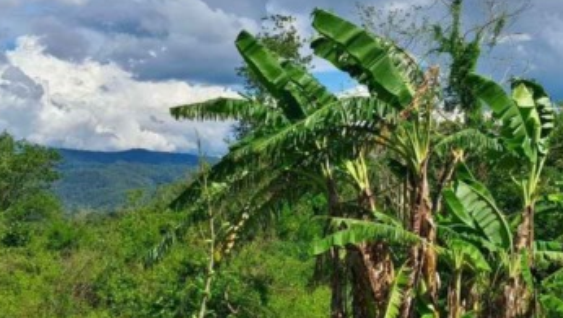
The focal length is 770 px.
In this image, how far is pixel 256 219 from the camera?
8.95m

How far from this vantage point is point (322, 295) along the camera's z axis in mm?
16105

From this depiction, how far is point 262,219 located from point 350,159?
1347 mm

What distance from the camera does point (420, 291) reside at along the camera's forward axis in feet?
26.1

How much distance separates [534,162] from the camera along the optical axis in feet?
27.2

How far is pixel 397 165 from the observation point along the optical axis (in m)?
8.57

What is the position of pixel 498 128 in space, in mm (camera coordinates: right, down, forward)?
(2805, -405, 9702)

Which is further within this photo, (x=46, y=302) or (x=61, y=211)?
(x=61, y=211)

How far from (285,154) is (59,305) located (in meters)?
12.4

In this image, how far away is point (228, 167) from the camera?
8432mm

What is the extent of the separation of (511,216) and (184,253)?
566cm

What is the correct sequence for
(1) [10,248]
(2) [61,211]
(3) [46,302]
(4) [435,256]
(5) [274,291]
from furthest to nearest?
(2) [61,211]
(1) [10,248]
(3) [46,302]
(5) [274,291]
(4) [435,256]

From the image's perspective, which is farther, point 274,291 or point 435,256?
point 274,291

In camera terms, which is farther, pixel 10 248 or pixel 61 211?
pixel 61 211

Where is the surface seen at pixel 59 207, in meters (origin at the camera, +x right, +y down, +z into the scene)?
(-11.92, 2.71, 44.06)

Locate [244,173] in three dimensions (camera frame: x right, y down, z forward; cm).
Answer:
(-39, 17, 887)

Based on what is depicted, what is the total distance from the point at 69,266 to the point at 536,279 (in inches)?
590

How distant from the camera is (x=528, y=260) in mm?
8160

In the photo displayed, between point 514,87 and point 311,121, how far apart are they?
2970mm

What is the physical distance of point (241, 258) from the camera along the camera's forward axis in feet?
43.3

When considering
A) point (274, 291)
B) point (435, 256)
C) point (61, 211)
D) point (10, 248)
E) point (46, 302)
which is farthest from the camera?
point (61, 211)

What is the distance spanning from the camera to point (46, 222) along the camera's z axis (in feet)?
106

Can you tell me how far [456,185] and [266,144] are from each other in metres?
2.27
